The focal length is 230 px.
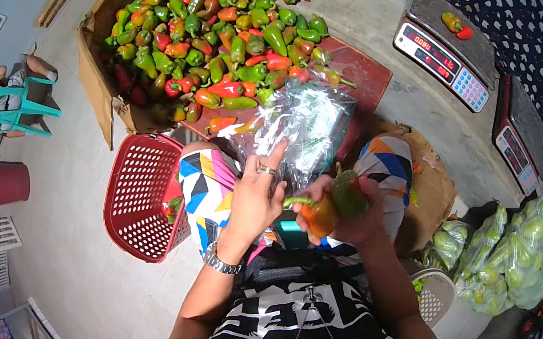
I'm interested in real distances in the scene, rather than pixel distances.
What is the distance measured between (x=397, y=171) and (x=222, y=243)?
0.355m

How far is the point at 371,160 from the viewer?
420 millimetres

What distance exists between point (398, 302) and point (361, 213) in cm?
19.2

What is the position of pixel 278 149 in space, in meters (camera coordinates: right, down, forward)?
(0.011, -0.031, 0.356)

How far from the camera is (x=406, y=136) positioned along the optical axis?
0.696 metres

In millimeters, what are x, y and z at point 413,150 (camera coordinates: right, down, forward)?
(527, -76, 714)

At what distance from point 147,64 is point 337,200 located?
0.529 m

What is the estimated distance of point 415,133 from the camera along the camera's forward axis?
0.683 metres

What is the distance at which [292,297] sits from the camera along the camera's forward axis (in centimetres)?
28.8

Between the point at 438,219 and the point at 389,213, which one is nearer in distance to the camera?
the point at 389,213

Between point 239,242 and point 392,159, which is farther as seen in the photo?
point 392,159

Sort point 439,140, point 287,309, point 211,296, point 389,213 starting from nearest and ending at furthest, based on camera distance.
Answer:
point 287,309 < point 211,296 < point 389,213 < point 439,140

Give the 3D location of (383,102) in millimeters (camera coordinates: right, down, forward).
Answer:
(416, -252, 733)

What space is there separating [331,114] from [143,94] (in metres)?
0.493

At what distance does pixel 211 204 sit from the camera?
1.385ft

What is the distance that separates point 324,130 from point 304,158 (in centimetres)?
8.4

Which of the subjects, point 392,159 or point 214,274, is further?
point 392,159

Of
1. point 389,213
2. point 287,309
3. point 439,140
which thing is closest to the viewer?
point 287,309

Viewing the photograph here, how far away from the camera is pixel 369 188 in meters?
0.283

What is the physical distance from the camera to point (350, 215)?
0.313 m

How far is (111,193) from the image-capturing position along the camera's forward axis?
2.128 feet

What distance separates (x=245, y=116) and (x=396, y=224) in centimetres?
44.1

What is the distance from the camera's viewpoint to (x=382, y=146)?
1.330 feet
